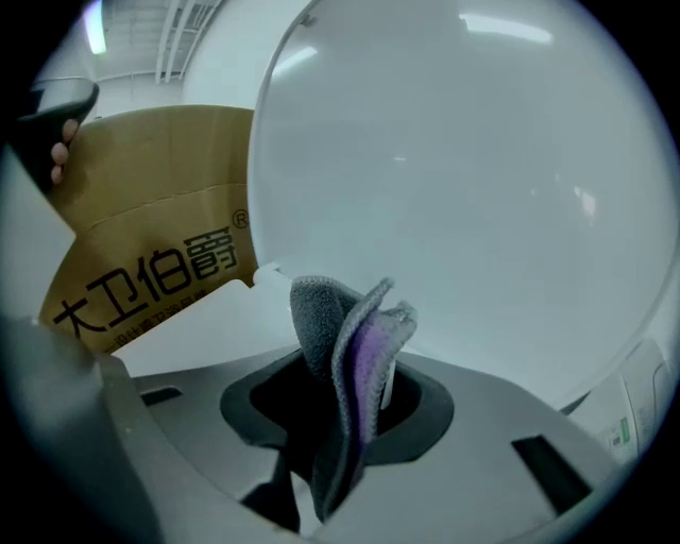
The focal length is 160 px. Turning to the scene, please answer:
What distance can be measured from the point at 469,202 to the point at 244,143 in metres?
0.300

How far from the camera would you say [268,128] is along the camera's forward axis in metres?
0.118

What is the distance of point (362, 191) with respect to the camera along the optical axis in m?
0.096

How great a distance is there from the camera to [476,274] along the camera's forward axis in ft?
0.234

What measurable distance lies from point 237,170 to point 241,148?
0.037 metres

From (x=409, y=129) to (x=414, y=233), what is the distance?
6.0 cm

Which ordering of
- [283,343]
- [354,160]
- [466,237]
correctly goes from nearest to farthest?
[466,237] < [354,160] < [283,343]

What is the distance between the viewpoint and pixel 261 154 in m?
0.131

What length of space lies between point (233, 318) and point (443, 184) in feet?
0.630

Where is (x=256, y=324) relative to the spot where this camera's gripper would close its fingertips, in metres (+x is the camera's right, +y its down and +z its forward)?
(-0.068, -0.003, 0.023)

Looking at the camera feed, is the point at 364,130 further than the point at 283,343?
No

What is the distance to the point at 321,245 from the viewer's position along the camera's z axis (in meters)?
0.128

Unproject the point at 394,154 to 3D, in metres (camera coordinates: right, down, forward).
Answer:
(0.031, -0.066, 0.078)

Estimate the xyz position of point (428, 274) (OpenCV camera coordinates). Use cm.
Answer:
(5.2, 0.4, 8.8)

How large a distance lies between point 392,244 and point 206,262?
285 mm

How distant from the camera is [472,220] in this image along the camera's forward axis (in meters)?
0.066

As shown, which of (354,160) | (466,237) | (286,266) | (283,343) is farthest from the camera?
(286,266)

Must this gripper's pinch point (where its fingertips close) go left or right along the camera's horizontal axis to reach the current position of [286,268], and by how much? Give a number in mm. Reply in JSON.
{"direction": "left", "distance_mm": 52}

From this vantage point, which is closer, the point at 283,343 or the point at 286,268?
the point at 283,343

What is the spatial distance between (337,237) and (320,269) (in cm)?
3.4

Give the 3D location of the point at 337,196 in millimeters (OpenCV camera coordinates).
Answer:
(-2, -51, 107)

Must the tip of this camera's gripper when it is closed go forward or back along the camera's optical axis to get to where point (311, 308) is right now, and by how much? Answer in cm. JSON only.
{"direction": "back", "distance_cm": 2.1}

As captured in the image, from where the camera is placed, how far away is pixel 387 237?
9.6 centimetres

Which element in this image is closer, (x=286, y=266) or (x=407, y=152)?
(x=407, y=152)

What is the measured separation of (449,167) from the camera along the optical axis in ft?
0.212

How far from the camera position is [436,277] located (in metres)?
0.085

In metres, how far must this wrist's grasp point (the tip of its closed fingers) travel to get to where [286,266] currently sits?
0.096
